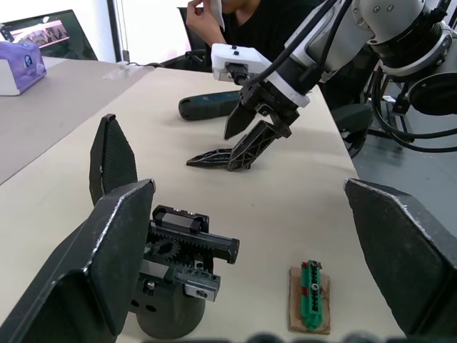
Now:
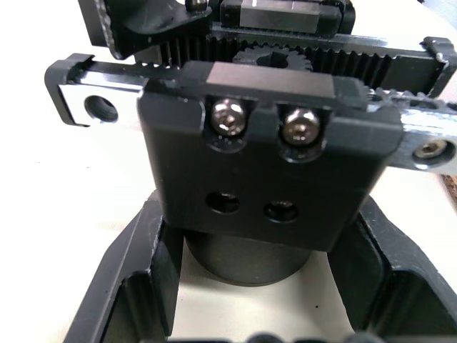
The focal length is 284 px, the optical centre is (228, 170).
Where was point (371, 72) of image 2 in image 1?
[206, 257]
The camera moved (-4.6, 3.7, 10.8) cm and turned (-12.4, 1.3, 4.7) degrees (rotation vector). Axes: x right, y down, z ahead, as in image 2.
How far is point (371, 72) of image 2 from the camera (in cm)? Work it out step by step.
In image 1: (206, 257)
Lens distortion: small
With the camera's turn undone = (206, 257) rotated by (12.4, -1.3, -4.7) degrees = (205, 195)
Disparity in x = 205 − 371 = -166 px
Pixels from centre = 205 − 228 = -23 px
Depth = (focal length × move right − pixels from centre × move ahead) ÷ disparity = (284 × (-4.6) − (-23) × 10.8) ÷ (-166) = (-1306.4 − (-248.4)) ÷ (-166) = -1058 ÷ (-166) = 6.4 cm
